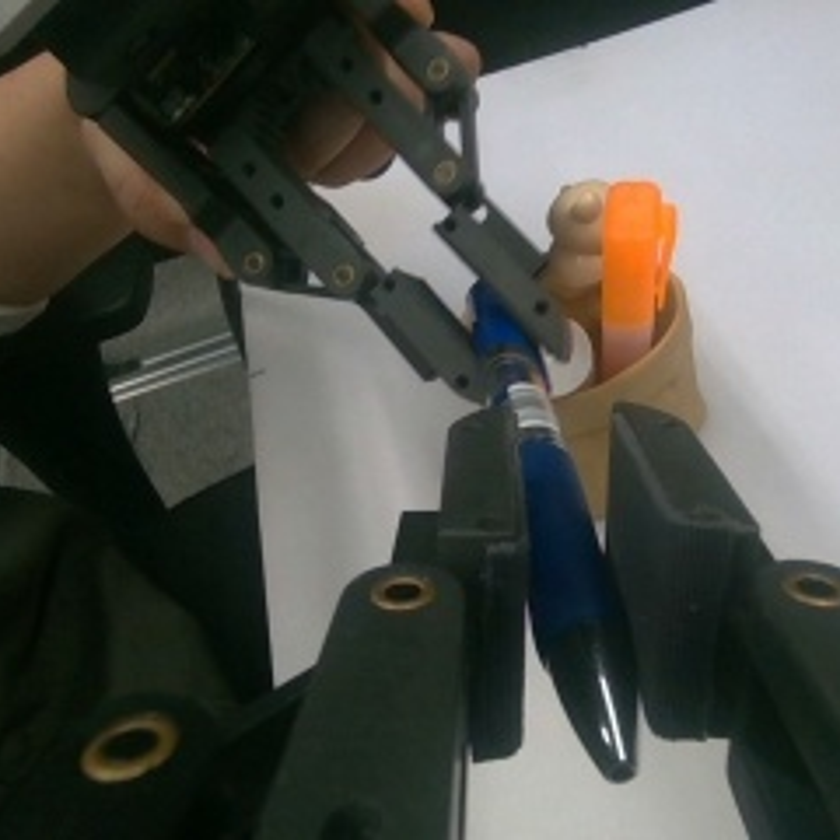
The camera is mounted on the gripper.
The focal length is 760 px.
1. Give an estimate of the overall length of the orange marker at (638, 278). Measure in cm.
5.2 centimeters.
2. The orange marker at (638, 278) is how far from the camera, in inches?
8.4 inches.
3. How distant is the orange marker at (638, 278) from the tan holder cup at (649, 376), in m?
0.037 meters.
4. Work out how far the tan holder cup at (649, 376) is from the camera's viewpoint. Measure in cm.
23.8 centimeters.
